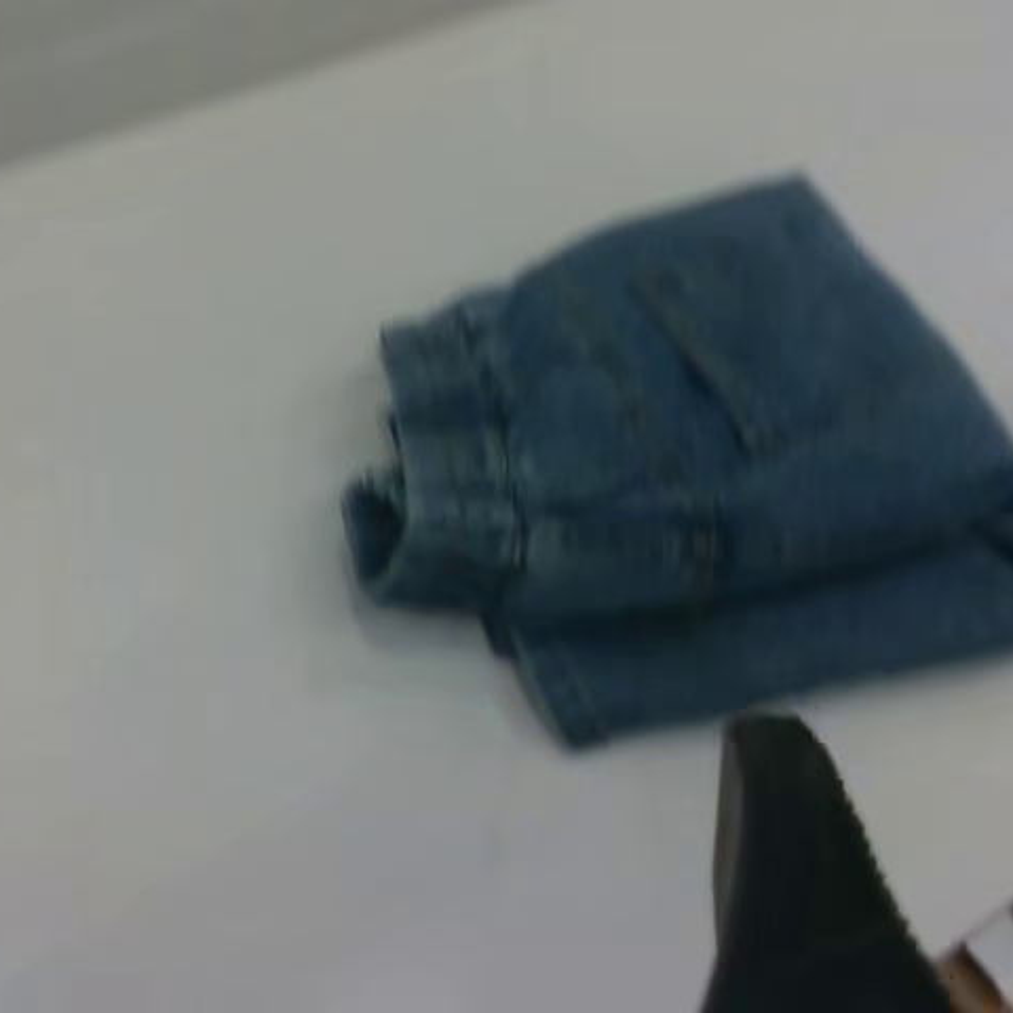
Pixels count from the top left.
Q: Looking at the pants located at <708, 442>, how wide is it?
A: 27.0 cm wide.
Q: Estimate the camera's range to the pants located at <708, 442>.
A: 51.7 cm.
